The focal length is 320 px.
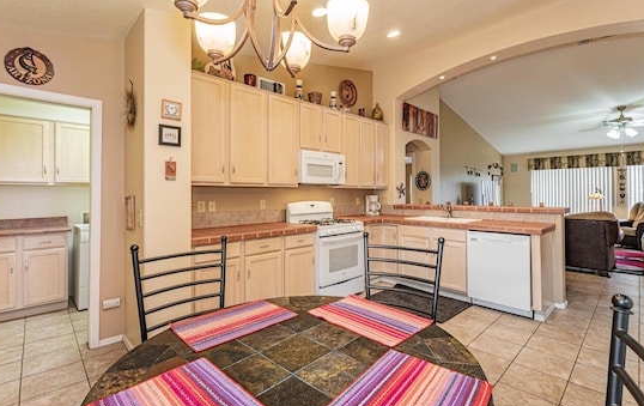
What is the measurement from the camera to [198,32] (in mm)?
1706

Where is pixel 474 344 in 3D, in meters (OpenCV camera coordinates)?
(1.25, 1.16, 2.61)

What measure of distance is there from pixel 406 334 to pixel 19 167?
412 cm

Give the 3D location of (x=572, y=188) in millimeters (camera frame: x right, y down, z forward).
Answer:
(7212, -414, 9072)

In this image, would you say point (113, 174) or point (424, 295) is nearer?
point (424, 295)

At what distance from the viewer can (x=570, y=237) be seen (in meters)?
4.80

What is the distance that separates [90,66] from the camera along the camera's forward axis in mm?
2640

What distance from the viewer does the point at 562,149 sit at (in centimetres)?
906

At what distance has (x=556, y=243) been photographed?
10.9ft

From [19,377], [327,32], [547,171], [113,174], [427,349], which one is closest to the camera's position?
[427,349]

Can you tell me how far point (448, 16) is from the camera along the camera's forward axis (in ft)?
10.1

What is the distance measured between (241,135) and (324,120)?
3.90 ft

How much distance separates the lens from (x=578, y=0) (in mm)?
2818

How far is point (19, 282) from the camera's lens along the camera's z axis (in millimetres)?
3233

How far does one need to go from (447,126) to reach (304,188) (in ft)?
13.8

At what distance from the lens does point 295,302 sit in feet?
5.21

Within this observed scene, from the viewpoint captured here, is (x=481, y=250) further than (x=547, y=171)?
No

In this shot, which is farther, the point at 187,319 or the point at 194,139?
the point at 194,139

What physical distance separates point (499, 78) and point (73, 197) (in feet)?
21.3

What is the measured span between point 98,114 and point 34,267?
1.86 m

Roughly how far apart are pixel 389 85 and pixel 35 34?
12.4 feet

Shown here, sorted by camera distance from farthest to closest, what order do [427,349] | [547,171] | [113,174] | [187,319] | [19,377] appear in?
[547,171] > [113,174] > [19,377] > [187,319] > [427,349]

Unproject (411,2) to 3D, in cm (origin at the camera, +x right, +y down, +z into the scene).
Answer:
(79, -175, 280)
